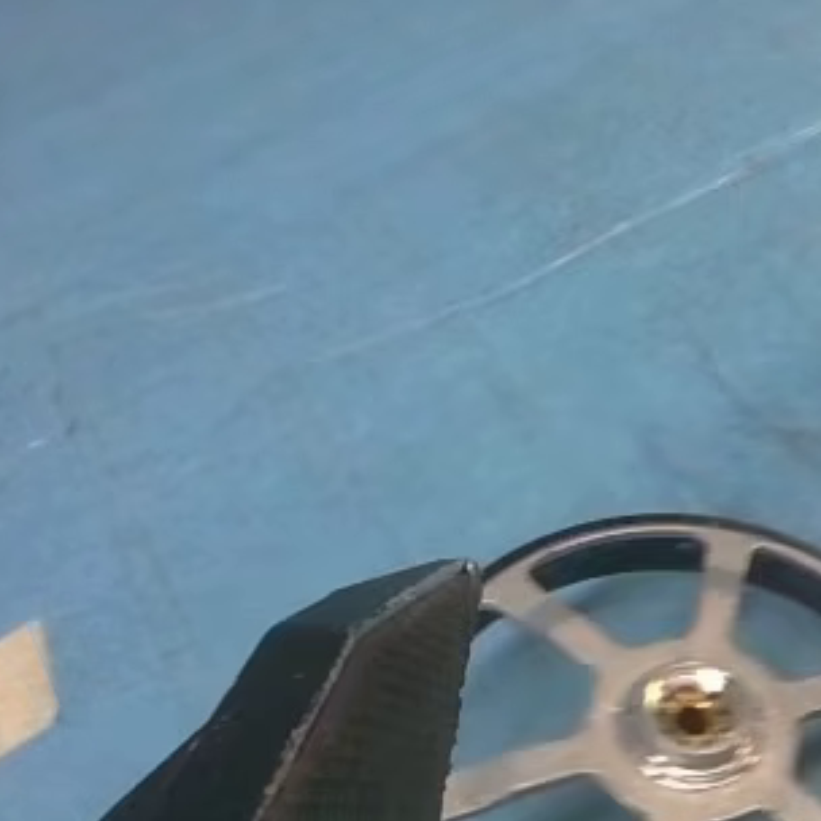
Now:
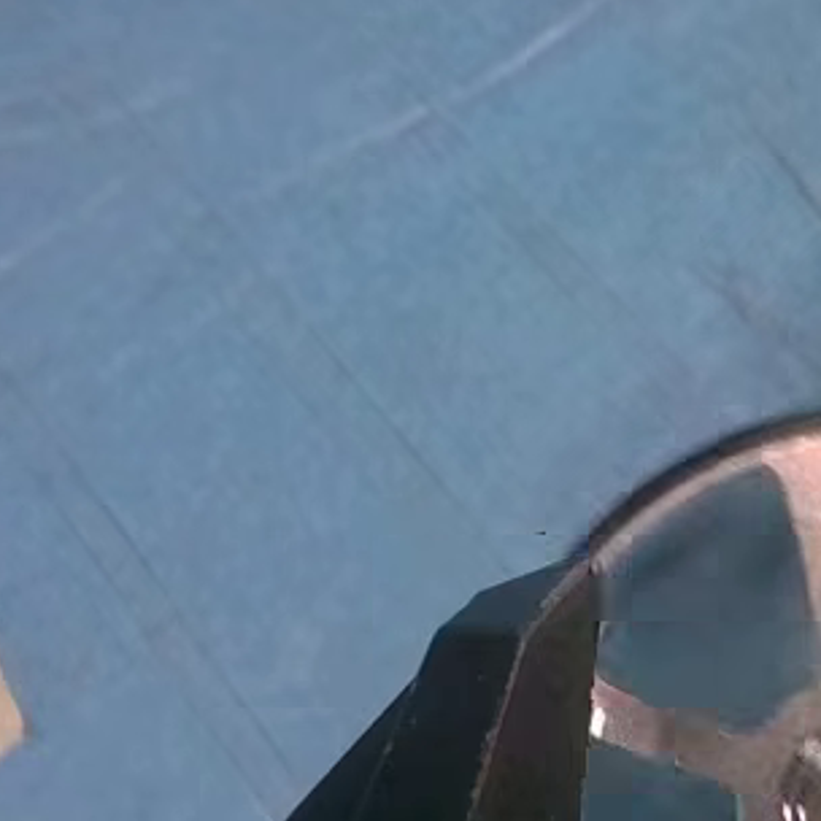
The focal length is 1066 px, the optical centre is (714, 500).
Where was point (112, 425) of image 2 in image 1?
[177, 507]
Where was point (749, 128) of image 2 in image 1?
[683, 331]
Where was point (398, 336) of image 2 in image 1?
[400, 457]
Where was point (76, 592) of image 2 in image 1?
[121, 622]
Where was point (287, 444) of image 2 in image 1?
[302, 527]
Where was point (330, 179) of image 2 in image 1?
[374, 350]
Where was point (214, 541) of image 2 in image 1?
[232, 592]
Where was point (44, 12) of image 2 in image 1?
[201, 235]
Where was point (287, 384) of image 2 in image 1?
[312, 486]
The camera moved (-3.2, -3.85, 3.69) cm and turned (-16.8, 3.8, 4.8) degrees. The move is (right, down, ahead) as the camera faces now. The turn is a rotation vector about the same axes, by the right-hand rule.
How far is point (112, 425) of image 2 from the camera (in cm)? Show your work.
Same point in image 1: (177, 507)
Lens distortion: small
With the camera's turn undone = (177, 507) rotated by (16.8, -3.8, -4.8) degrees = (52, 233)
Parallax in y = 233 - 425 = -192 px
Pixels from centre = 233 - 500 = -267 px
Depth = (focal length · move down - pixels from centre · move ahead) / parallax = (1066 · (-3.85) - (-267) · 3.69) / (-192) = (-4104.1 - (-985.23)) / (-192) = -3118.87 / (-192) = 16.2 cm
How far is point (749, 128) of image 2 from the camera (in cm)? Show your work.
Same point in image 1: (683, 331)
Lens distortion: small
With the camera's turn undone = (683, 331) rotated by (16.8, -3.8, -4.8) degrees = (576, -10)
Parallax in x = 576 - 749 = -173 px
Pixels from centre = 576 - 714 = -138 px
Depth = (focal length · move right - pixels from centre · move ahead) / parallax = (1066 · (-3.2) - (-138) · 3.69) / (-173) = (-3411.2 - (-509.22)) / (-173) = -2901.98 / (-173) = 16.8 cm
